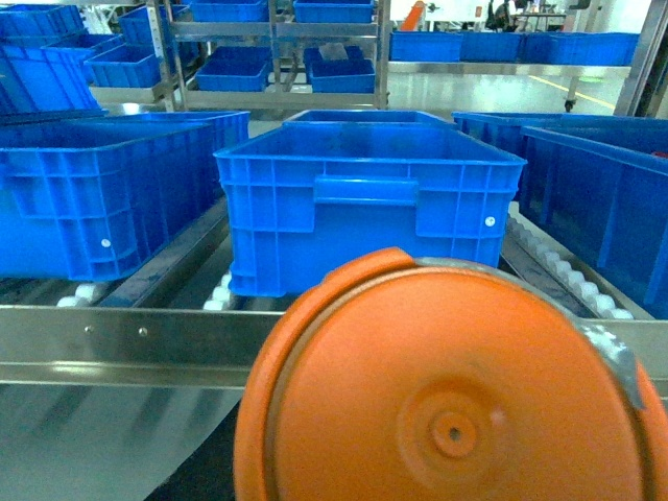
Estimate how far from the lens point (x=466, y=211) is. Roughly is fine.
44 cm
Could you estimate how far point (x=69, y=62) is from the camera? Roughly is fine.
115 cm
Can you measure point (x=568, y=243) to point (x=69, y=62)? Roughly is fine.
131 cm
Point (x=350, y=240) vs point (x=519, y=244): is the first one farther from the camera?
No
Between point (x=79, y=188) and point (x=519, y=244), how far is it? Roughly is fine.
59 cm
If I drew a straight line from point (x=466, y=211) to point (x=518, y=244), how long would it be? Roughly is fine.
24 cm
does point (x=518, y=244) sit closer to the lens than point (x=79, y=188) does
No
